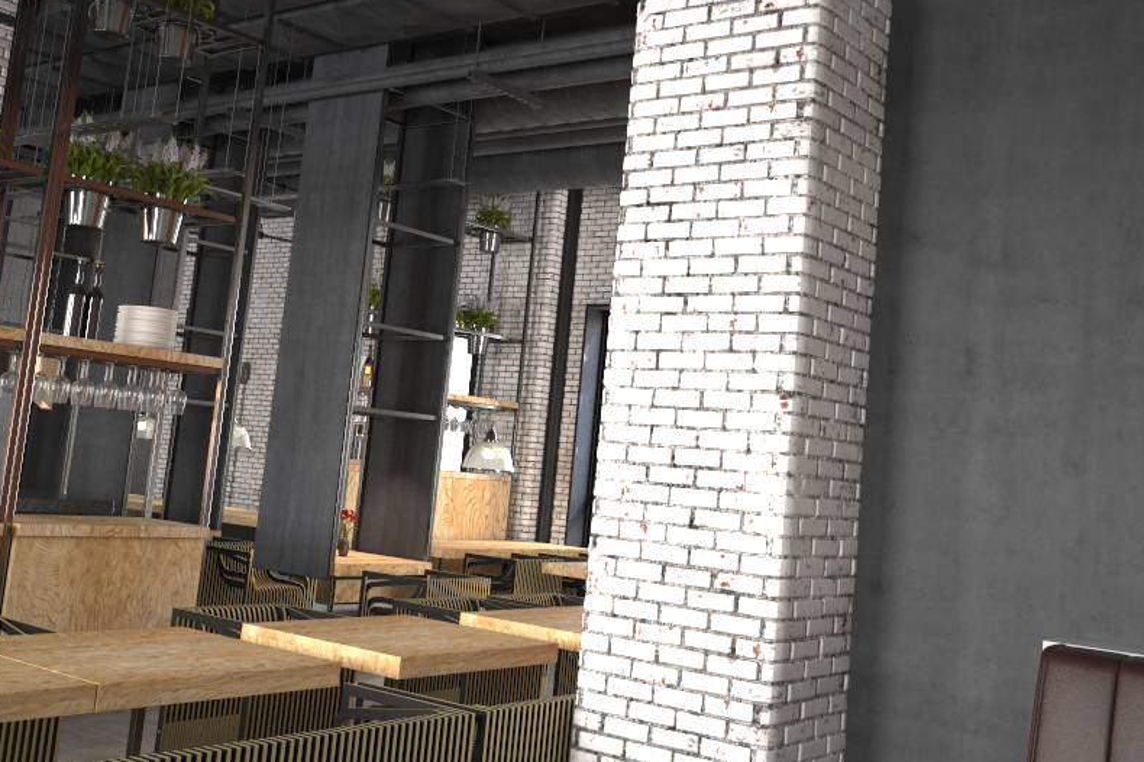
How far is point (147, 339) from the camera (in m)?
7.574
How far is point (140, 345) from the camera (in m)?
7.572
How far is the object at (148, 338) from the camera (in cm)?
759.5
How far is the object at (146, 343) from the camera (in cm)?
759.1
